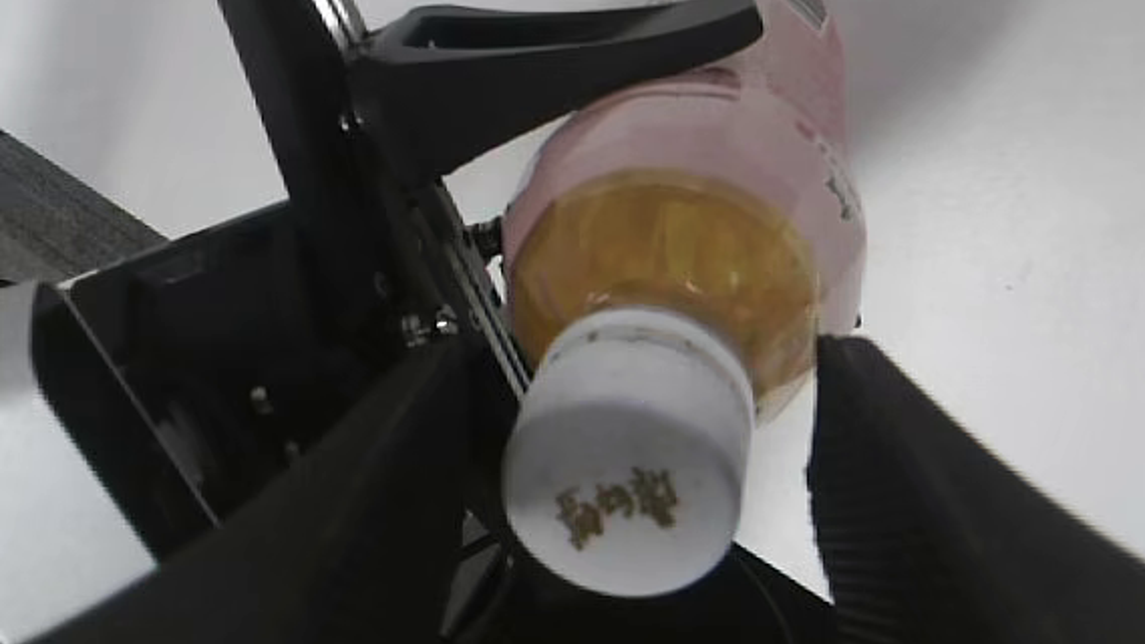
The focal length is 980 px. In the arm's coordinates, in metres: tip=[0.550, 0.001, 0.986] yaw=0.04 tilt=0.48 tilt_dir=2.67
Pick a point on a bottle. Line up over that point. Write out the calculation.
Bottle: pixel (695, 212)
Spot straight below the gripper: (638, 410)
Offset right in the image ~ -0.001 m
Offset up in the image ~ 0.021 m
Image right, in the arm's axes = (cos(yaw), sin(yaw)) = (cos(0.04), sin(0.04)) = (0.999, 0.040)
Image up, in the arm's axes = (-sin(yaw), cos(yaw)) = (-0.040, 0.999)
Move = offset right * image right + offset up * image up = -0.001 * (0.999, 0.040) + 0.021 * (-0.040, 0.999) = (-0.002, 0.021) m
New position = tip + move = (0.550, 0.001) + (-0.002, 0.021) = (0.548, 0.022) m
Distance to move = sqrt((-0.002)**2 + 0.021**2) = 0.021 m
Lined up before the move (within 0.02 m)? 0.021 >= 0.02, so no
